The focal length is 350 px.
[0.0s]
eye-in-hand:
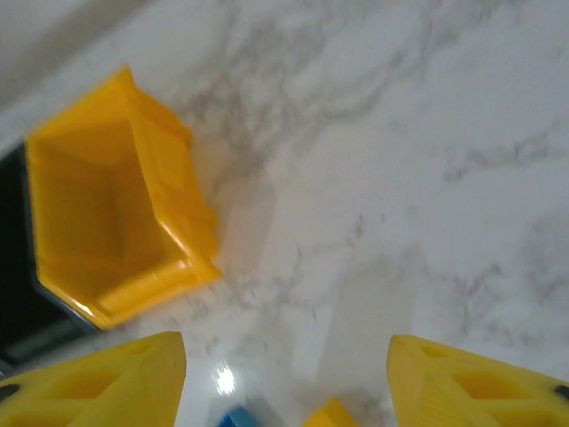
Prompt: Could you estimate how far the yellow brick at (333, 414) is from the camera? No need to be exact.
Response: 220 mm

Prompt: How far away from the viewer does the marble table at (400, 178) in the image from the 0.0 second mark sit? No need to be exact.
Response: 256 mm

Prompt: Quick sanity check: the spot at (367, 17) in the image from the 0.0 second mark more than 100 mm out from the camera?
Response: yes

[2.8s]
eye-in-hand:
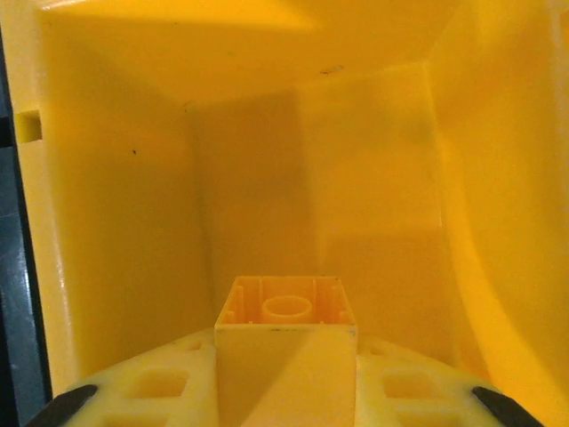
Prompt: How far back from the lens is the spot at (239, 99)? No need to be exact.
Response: 147 mm

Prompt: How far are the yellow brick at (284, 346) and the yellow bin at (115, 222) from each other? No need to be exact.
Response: 58 mm

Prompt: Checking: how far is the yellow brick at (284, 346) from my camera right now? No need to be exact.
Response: 67 mm

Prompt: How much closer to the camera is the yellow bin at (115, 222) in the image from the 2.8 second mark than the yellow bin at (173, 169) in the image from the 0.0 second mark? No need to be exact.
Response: 185 mm

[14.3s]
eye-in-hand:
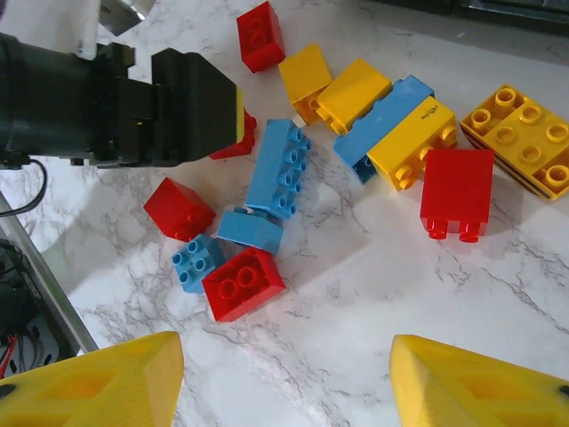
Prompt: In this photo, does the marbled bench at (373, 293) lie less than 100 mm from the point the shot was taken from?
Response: no

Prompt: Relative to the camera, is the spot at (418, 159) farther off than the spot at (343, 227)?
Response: no

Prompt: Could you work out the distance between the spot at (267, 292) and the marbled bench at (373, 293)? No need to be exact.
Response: 66 mm

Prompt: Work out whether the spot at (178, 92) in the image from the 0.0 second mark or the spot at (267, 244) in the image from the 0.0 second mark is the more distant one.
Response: the spot at (178, 92) in the image from the 0.0 second mark

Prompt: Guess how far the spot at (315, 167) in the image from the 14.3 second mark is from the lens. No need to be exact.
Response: 254 mm

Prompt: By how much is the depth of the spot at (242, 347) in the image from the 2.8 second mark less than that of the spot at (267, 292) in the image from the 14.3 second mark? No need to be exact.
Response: 154 mm

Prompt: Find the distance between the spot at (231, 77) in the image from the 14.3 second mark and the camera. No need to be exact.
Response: 318 mm

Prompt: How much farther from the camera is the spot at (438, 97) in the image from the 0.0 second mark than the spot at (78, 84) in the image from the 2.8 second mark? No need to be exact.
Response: 173 mm

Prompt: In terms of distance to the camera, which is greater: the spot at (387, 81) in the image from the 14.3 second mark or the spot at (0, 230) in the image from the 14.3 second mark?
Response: the spot at (0, 230) in the image from the 14.3 second mark

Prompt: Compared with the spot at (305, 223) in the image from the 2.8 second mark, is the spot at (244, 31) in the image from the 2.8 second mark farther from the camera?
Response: no

